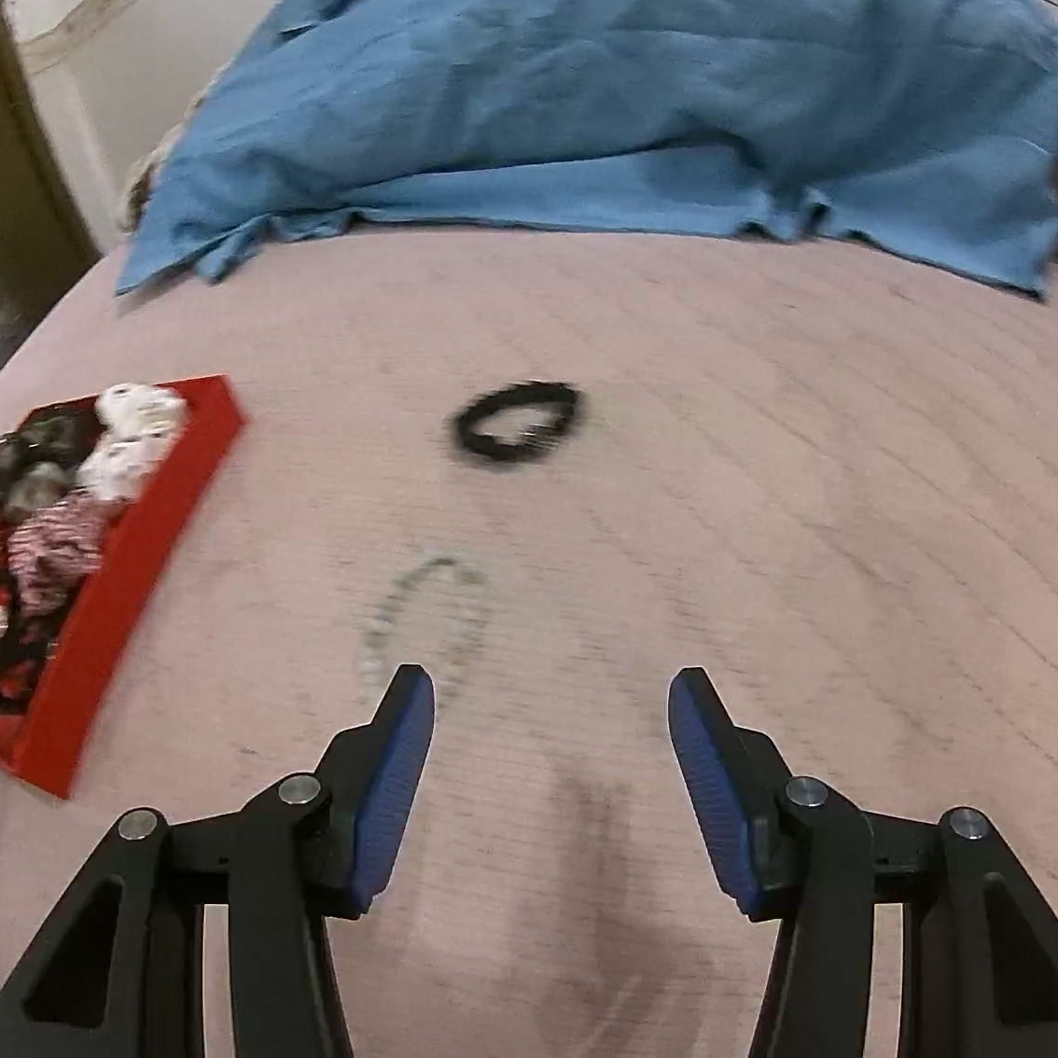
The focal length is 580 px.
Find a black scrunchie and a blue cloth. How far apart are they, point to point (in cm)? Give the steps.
Black scrunchie: pixel (561, 396), depth ≈ 27.2 cm
Blue cloth: pixel (690, 60), depth ≈ 32.3 cm
Difference in the image plane ≈ 31.7 cm
Depth difference = 32.3 − 27.2 = 5.1 cm
Straight-line distance = √(difference in the image plane² + depth difference²) = √(31.7² + 5.1²) = 32.1 cm
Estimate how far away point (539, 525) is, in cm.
23.2
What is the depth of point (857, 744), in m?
0.159
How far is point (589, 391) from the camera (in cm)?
27.8
